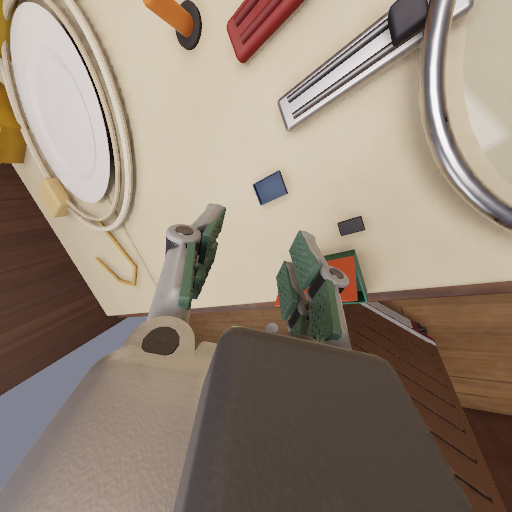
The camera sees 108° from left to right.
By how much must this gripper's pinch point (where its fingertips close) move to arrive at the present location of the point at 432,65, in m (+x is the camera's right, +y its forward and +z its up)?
(0.185, 0.054, 0.198)

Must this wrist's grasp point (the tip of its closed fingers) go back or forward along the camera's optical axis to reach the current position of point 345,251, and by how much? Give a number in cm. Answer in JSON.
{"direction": "forward", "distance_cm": 21.4}

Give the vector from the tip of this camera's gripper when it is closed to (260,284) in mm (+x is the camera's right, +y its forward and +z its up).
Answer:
(14, 346, -74)

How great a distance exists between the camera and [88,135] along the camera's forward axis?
1.922 feet

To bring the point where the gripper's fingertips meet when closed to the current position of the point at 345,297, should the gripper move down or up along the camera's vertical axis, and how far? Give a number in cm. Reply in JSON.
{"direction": "down", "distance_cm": 5.7}

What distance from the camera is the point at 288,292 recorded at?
0.424 ft

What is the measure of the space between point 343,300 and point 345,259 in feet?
0.278

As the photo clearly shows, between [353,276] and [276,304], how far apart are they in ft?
0.428

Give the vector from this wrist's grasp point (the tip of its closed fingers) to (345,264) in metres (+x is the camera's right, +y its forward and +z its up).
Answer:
(0.150, 0.168, -0.013)

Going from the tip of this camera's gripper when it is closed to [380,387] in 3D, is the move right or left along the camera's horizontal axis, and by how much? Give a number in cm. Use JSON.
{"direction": "right", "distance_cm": 2.1}

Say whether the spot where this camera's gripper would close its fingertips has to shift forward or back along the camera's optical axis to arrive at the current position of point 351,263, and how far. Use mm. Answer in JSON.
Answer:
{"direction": "forward", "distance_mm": 163}

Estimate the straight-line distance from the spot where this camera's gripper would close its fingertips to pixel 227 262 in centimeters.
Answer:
38.2

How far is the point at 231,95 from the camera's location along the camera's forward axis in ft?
1.134

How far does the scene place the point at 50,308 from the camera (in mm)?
1349

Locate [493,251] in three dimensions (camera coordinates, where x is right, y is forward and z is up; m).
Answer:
(0.334, 0.258, 0.006)

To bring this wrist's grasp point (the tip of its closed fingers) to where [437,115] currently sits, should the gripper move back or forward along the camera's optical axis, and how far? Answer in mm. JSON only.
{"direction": "forward", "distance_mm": 65}

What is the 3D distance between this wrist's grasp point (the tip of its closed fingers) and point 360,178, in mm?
270

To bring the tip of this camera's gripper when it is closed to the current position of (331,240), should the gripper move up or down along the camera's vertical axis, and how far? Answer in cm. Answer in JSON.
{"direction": "up", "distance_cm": 3.1}

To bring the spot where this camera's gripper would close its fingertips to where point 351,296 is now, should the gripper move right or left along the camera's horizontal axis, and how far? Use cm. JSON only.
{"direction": "right", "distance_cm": 13.5}
